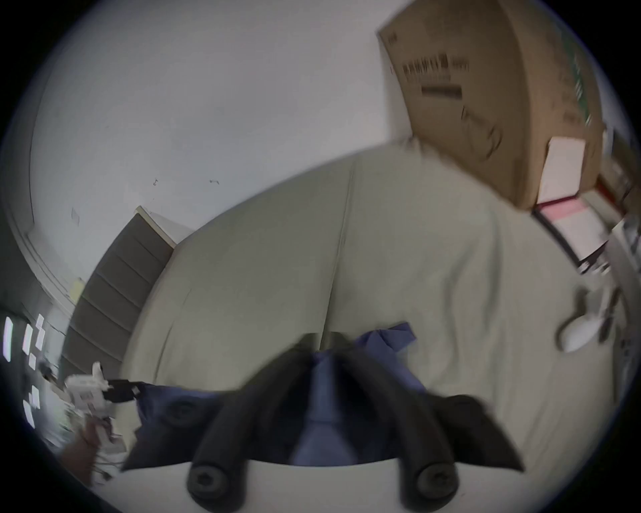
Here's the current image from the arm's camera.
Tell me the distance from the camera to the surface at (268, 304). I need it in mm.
approx. 331 mm
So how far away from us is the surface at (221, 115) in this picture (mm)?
approx. 565 mm
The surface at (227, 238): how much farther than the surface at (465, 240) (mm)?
approx. 394 mm
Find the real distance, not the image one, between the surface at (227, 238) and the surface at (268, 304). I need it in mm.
approx. 420 mm
